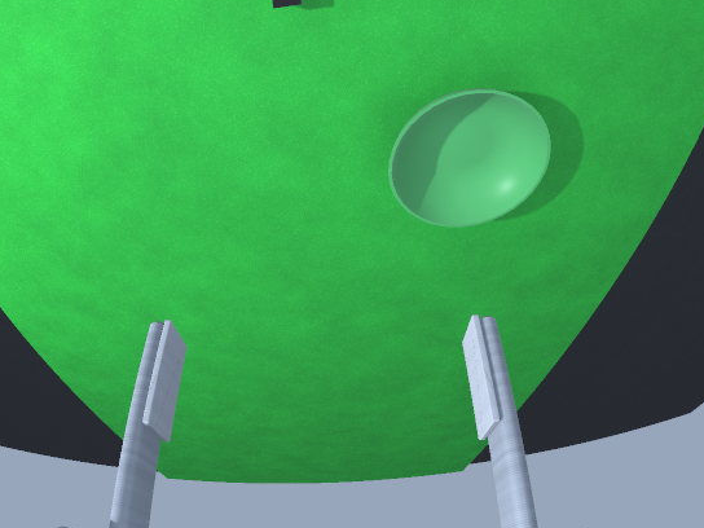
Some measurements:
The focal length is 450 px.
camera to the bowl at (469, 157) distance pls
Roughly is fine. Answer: about 41 cm
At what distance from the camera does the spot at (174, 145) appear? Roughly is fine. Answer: about 38 cm
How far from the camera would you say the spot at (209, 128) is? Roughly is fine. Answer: about 37 cm
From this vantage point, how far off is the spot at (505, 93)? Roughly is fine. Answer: about 32 cm
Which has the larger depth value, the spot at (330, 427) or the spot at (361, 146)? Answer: the spot at (330, 427)
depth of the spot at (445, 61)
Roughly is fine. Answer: about 34 cm
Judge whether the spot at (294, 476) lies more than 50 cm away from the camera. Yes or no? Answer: yes
